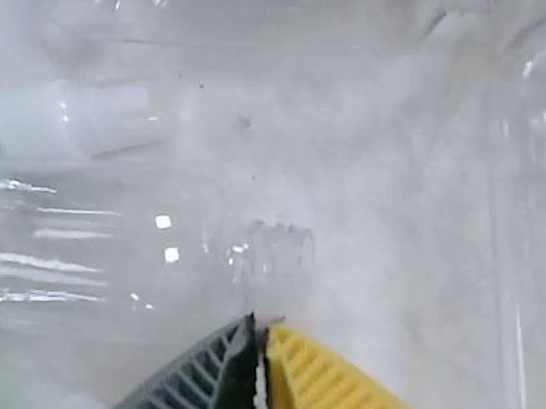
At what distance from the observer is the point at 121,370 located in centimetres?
15.5

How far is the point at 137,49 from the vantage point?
18.6 cm

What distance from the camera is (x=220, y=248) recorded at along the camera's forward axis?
0.163 m

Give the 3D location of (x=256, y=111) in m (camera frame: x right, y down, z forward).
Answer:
(-0.005, -0.026, 0.172)

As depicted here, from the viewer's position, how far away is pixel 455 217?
0.151 metres

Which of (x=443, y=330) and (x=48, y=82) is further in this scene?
(x=48, y=82)

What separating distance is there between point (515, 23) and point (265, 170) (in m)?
0.077

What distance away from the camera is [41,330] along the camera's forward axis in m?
0.164

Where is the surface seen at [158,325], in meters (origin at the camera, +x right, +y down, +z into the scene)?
(-0.030, 0.032, 0.155)

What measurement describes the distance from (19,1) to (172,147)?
0.076 metres

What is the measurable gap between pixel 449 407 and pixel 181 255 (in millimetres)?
79

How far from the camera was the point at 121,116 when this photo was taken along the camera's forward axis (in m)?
0.179

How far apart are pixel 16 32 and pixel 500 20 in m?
0.148

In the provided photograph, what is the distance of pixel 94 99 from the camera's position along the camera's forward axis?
0.180 m

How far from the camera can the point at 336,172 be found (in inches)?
6.37

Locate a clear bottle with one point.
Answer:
(49, 251)
